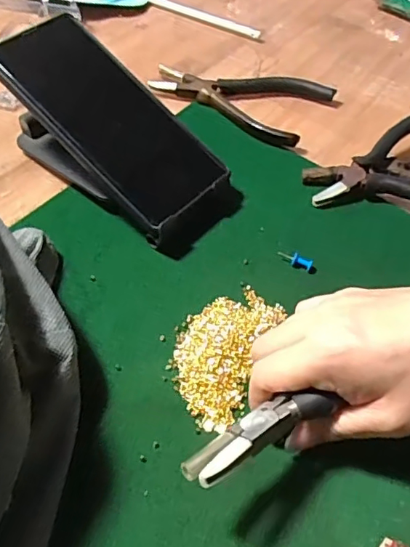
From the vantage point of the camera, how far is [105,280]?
1.077ft

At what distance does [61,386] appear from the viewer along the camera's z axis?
255 millimetres

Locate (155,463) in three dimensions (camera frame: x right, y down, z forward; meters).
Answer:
(-0.024, 0.095, 0.263)

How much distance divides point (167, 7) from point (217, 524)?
0.474 meters

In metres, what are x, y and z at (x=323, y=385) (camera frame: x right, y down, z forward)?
(0.052, 0.050, 0.235)

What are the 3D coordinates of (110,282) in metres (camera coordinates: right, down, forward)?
(-0.058, 0.006, 0.327)

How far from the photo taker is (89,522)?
0.813 feet

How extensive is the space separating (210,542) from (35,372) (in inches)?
4.46

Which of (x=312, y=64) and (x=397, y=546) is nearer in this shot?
(x=397, y=546)

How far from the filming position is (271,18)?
537 millimetres

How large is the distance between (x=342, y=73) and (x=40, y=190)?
28.2cm

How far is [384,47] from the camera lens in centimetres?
50.9

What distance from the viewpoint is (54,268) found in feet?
1.053

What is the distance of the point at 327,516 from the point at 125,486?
0.097 meters

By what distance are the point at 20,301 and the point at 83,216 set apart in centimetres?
11.1

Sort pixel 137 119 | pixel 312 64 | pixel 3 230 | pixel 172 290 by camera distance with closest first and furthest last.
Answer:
pixel 3 230, pixel 172 290, pixel 137 119, pixel 312 64

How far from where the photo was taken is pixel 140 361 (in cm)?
29.6

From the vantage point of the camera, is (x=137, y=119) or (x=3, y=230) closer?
(x=3, y=230)

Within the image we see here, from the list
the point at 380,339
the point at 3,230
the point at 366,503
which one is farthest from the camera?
the point at 3,230

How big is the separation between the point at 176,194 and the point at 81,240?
0.068m

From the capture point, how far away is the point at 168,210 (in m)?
0.334

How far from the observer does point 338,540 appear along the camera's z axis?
0.243 m

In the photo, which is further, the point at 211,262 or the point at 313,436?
the point at 211,262
